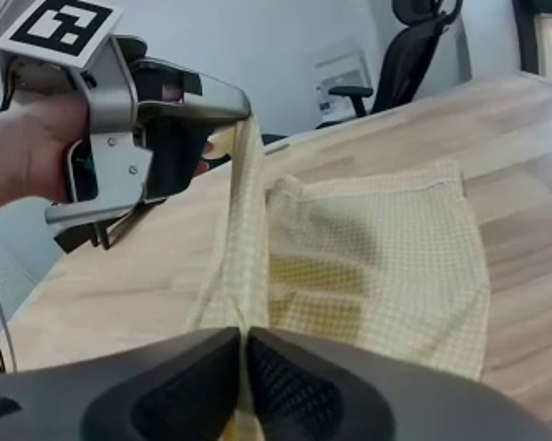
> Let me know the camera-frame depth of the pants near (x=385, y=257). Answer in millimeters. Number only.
229
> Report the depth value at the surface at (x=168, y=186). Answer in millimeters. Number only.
199
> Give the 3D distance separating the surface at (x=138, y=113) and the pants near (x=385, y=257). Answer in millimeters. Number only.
240
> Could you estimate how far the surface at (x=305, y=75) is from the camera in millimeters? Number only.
1659
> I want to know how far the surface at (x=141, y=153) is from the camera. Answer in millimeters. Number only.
145
